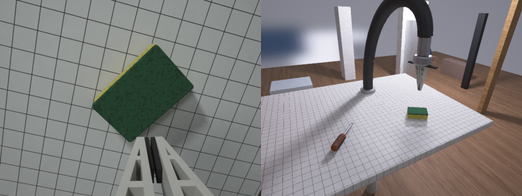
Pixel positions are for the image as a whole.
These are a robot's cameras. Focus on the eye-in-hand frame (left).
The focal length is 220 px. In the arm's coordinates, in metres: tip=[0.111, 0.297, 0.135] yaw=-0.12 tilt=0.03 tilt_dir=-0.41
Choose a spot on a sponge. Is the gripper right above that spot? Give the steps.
Sponge: pixel (142, 93)
Where the gripper would land: (137, 94)
Error right in the image ≈ 0.004 m
Error up in the image ≈ 0.001 m
Image right, in the arm's axes = (cos(yaw), sin(yaw)) = (cos(-0.12), sin(-0.12)) = (0.993, -0.120)
Image up, in the arm's axes = (-sin(yaw), cos(yaw)) = (0.120, 0.993)
Move = error right * image right + error up * image up = 0.004 * (0.993, -0.120) + 0.001 * (0.120, 0.993) = (0.004, 0.001) m
New position = tip + move = (0.111, 0.297) + (0.004, 0.001) = (0.115, 0.298) m
Distance to move = sqrt(0.004^2 + 0.001^2) = 0.004 m
Lined up (within 0.02 m)? 0.004 < 0.02, so yes
